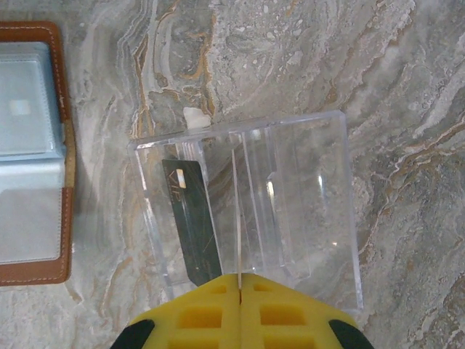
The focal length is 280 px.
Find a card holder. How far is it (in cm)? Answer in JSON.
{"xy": [33, 153], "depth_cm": 16.8}
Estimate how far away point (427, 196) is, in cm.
20.2
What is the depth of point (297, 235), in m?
0.203
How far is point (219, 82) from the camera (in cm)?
18.1
